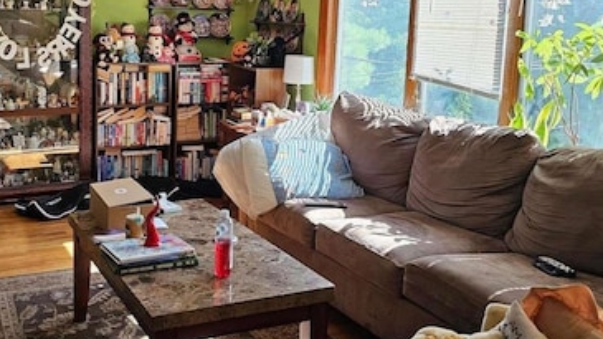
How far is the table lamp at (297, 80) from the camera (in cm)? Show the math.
Edge pixels: (299, 54), (295, 111)
Actual size across the line of sight ≈ 38.6 cm
Size in the image = sqrt((299 - 295)^2 + (111 - 54)^2) = 57 px
Focal length ≈ 680 px
Depth = focal length * actual size / size in the image = 680 * 38.6 / 57 = 460.5 cm
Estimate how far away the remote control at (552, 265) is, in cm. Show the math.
Edge pixels: (534, 259), (576, 277)
Actual size across the line of sight ≈ 16.5 cm
Size in the image = sqrt((576 - 534)^2 + (277 - 259)^2) = 46 px
Depth = focal length * actual size / size in the image = 680 * 16.5 / 46 = 243.9 cm
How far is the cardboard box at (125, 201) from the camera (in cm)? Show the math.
Edge pixels: (89, 201), (153, 201)
Actual size across the line of sight ≈ 26.4 cm
Size in the image = 153 - 89 = 64 px
Depth = focal length * actual size / size in the image = 680 * 26.4 / 64 = 280.5 cm
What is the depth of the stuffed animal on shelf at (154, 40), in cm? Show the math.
Edge pixels: (157, 24), (152, 61)
Actual size across the line of sight ≈ 28.5 cm
Size in the image = sqrt((157 - 152)^2 + (61 - 24)^2) = 37 px
Depth = focal length * actual size / size in the image = 680 * 28.5 / 37 = 523.8 cm
